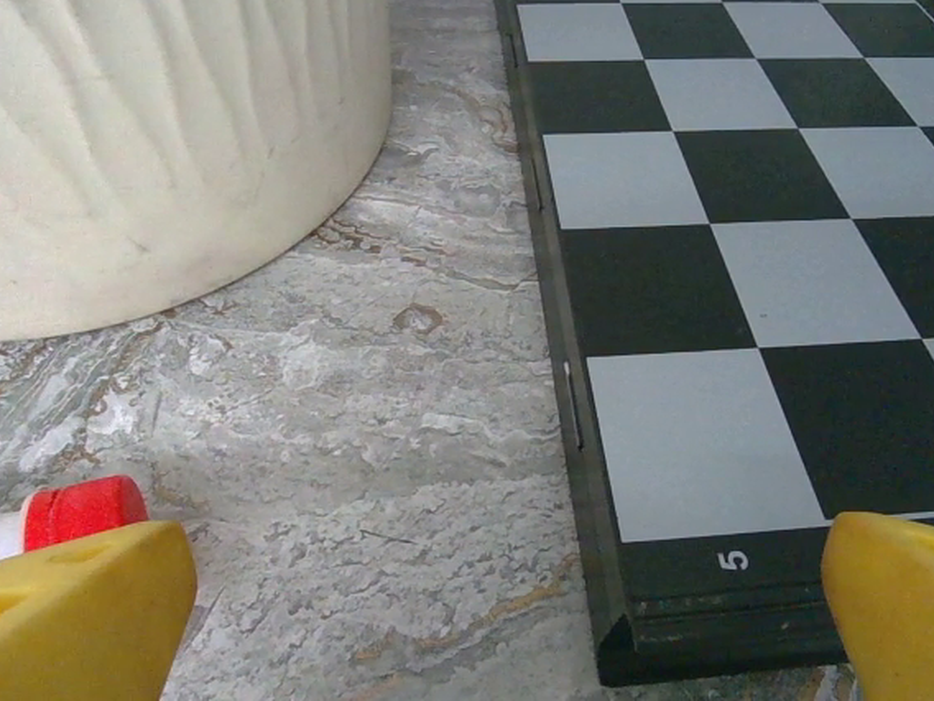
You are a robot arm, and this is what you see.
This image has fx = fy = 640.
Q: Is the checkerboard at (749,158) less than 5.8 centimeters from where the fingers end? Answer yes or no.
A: No.
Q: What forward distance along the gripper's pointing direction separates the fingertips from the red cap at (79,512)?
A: 1.1 inches.
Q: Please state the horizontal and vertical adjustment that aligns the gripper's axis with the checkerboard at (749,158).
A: Right by 2.8 inches, up by 1.2 inches.
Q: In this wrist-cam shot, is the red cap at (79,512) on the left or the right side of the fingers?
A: Left.
